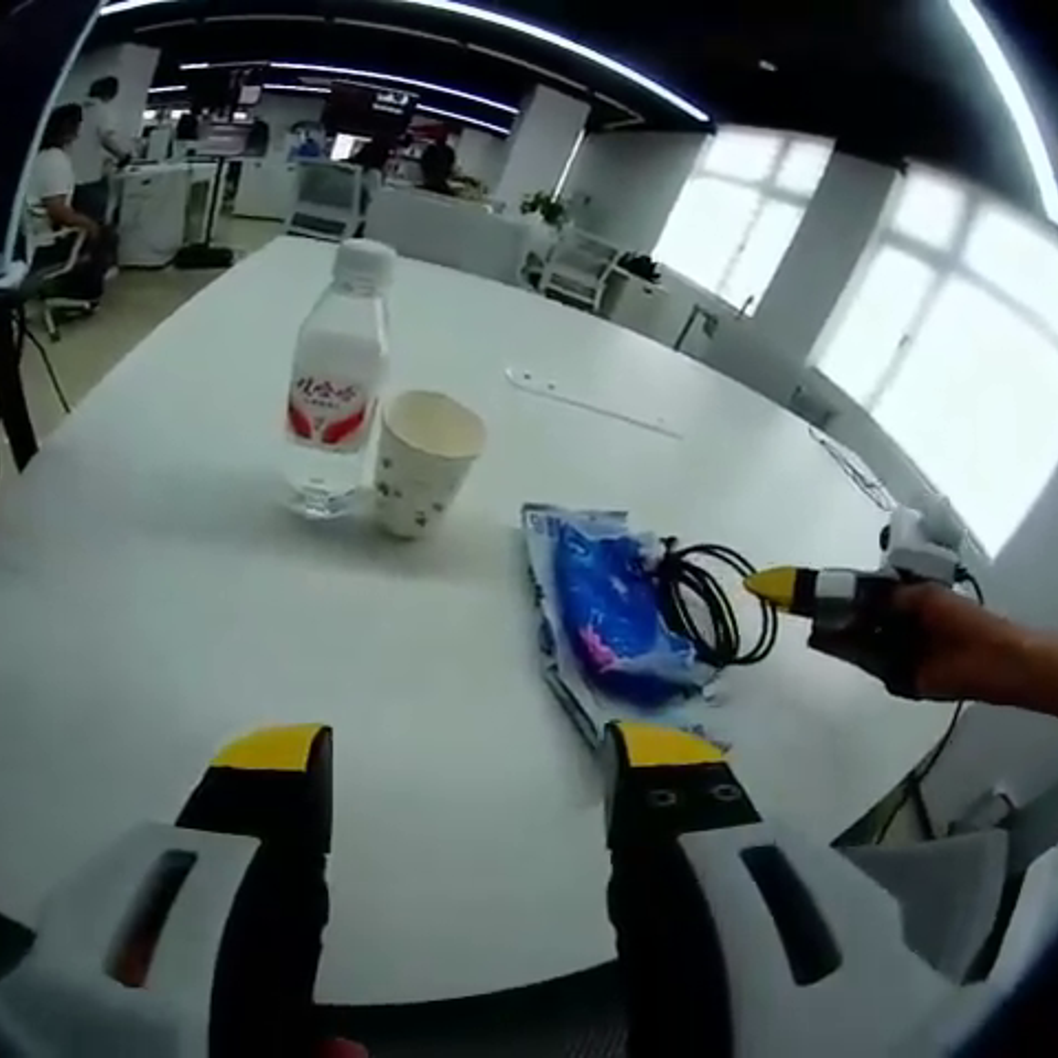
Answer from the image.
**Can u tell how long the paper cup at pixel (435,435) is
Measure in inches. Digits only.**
3.8

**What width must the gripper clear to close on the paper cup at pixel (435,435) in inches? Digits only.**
2.2

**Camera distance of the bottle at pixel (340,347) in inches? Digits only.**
8.7

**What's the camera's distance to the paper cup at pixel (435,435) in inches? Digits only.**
11.4

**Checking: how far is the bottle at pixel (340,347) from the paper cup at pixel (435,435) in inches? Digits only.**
3.5

